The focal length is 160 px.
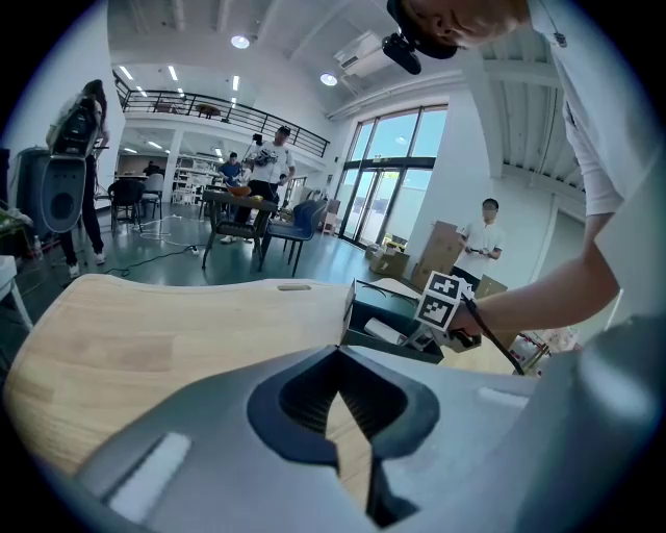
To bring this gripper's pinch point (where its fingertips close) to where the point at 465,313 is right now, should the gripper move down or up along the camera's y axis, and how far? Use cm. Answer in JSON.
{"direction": "down", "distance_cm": 2.9}

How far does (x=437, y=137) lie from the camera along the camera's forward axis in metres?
2.549

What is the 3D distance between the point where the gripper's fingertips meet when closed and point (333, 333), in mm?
273

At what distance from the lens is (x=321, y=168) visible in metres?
5.266

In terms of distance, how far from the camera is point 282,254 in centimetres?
205.5

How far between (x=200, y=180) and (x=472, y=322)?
20.581ft

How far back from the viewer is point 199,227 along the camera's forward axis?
2.013 meters

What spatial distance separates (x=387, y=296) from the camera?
48.3cm

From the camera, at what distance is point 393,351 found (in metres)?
0.302

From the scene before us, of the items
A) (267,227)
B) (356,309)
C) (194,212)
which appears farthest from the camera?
(194,212)

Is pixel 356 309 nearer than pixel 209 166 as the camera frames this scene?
Yes

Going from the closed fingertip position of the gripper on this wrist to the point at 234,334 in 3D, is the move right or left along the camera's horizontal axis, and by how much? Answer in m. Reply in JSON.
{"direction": "left", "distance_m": 0.203}

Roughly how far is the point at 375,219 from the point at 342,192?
5.810 feet

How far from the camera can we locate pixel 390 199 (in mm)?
3651

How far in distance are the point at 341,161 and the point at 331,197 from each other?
128.6cm

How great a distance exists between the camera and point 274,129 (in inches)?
157.65

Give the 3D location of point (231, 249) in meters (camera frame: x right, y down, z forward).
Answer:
(-1.232, -0.237, 1.669)

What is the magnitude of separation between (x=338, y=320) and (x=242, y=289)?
0.915ft

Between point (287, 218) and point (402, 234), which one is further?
point (287, 218)

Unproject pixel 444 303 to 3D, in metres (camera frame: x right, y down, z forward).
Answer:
(0.185, 0.058, 0.232)

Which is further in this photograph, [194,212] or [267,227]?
[194,212]

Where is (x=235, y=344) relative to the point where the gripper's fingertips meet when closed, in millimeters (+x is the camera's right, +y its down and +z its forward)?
(-191, 85, 136)

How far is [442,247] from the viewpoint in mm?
2296

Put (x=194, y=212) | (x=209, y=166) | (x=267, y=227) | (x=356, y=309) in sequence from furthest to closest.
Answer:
(x=209, y=166) > (x=194, y=212) > (x=267, y=227) > (x=356, y=309)

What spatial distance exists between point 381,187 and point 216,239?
154.87 inches

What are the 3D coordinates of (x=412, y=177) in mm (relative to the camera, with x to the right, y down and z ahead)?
(1825, -2168, 3191)

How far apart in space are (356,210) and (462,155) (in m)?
3.077
